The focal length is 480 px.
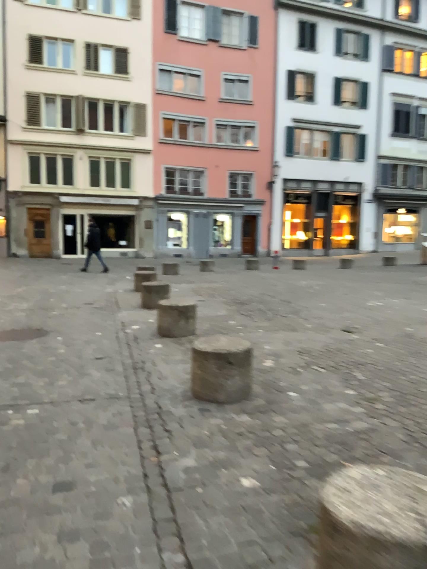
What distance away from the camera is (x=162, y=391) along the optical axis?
3941 millimetres

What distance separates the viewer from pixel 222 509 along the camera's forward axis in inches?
89.4

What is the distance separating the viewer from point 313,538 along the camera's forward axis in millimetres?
2049

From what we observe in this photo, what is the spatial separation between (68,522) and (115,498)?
27 cm

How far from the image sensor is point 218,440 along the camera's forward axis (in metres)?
3.01

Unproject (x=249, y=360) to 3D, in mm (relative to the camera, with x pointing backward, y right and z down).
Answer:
(-3689, 282, 633)

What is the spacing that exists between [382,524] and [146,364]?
11.3 feet

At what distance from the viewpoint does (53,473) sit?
2566 millimetres

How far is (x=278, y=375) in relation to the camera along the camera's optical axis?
4328 mm

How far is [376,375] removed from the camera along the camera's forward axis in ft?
14.0

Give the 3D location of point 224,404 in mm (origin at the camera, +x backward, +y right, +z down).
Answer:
(-3609, 91, 956)

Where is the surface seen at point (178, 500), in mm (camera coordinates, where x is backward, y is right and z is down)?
(-2344, -170, 1091)

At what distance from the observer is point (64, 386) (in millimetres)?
3955

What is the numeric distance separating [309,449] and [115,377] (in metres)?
2.01

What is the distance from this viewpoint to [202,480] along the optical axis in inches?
99.5

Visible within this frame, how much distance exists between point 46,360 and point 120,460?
227 centimetres
